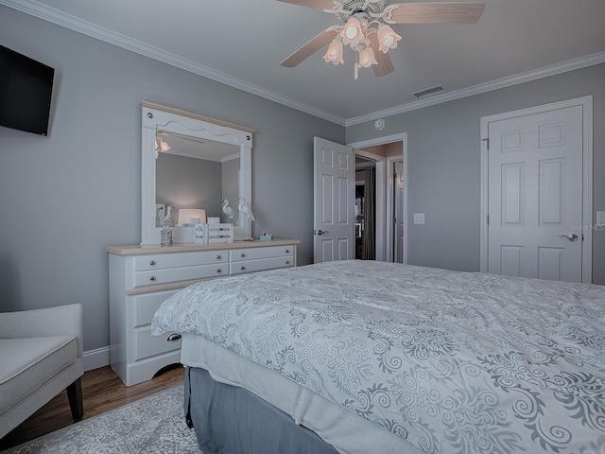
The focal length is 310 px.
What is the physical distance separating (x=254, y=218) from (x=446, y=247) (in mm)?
2225

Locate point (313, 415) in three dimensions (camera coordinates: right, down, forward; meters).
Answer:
(0.03, 0.57, 0.93)

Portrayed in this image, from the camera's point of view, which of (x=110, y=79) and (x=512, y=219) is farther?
(x=512, y=219)

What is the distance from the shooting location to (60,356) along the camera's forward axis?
157 cm

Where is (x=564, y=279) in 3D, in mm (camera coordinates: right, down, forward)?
(2438, 488, 2881)

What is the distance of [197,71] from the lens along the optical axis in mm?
2902

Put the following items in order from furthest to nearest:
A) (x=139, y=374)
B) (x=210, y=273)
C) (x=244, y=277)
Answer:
(x=210, y=273) → (x=139, y=374) → (x=244, y=277)

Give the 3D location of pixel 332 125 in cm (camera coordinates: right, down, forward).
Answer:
(42, -143, 435)

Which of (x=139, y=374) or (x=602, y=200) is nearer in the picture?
(x=139, y=374)

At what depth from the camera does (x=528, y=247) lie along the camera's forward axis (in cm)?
309

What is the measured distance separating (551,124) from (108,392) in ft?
14.1

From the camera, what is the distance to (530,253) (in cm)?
308

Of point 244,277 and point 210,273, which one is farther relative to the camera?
point 210,273

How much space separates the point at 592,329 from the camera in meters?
0.91

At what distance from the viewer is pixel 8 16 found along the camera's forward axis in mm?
2025

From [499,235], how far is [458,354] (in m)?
3.02

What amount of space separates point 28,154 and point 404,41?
9.39ft

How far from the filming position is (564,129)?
9.51ft

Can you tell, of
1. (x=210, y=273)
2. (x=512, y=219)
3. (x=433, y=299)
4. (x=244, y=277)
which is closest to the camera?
(x=433, y=299)

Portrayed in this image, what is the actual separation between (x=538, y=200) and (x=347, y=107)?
7.65 ft

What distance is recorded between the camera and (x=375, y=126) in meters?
4.17

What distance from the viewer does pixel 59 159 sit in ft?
7.24

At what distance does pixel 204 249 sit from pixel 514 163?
10.3ft
